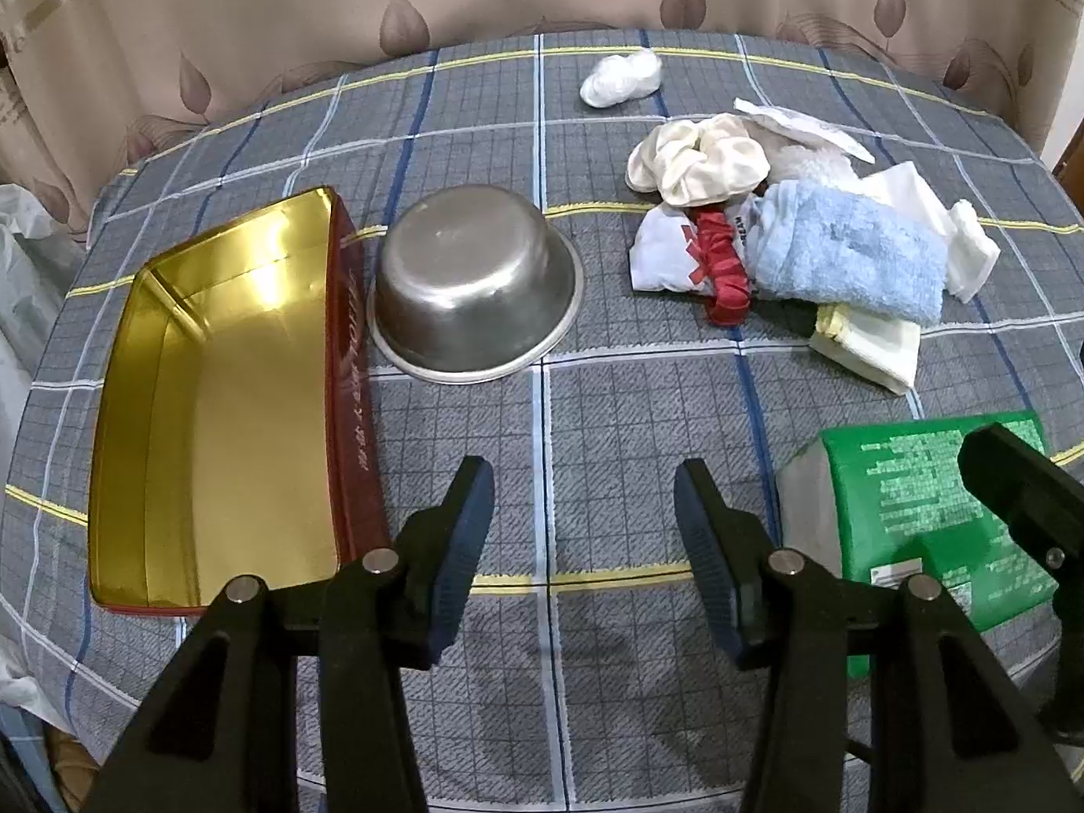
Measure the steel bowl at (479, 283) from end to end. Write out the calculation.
Real span ≈ 11.1 cm
Endpoints: (394, 364), (542, 216)
Apparent span = √((542 - 394)² + (364 - 216)²) = 209 px
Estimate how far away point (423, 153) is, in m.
0.340
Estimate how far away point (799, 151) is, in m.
0.243
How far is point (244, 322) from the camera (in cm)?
26.2
